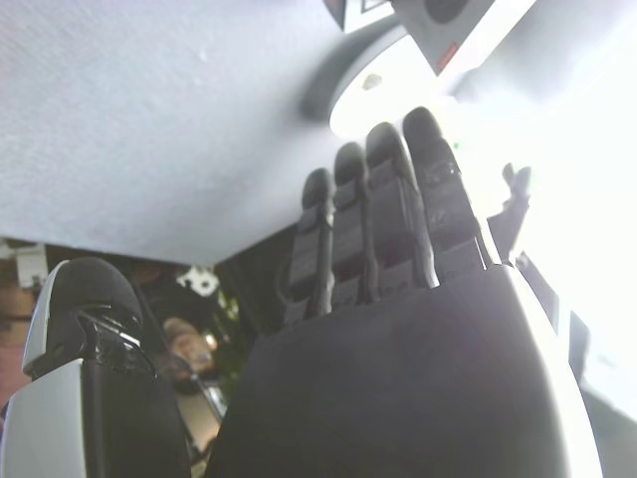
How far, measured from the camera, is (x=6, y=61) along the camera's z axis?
0.631ft
